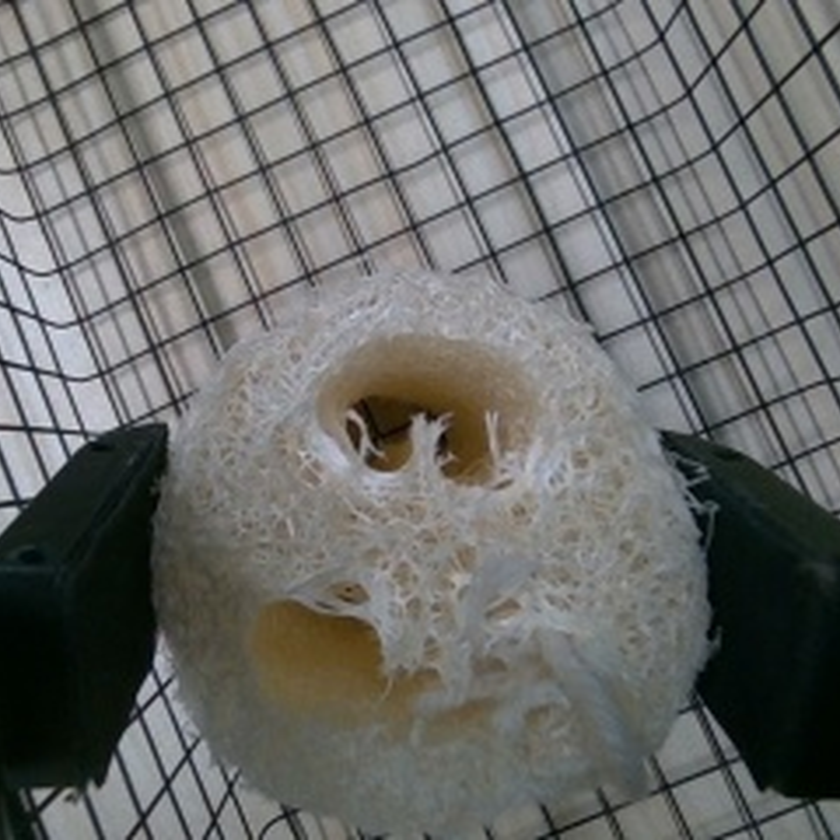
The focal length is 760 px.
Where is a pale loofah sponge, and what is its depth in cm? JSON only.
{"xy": [428, 565], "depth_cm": 7.4}
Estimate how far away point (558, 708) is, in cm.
7.3
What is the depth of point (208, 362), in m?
0.172
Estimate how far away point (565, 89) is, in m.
0.167
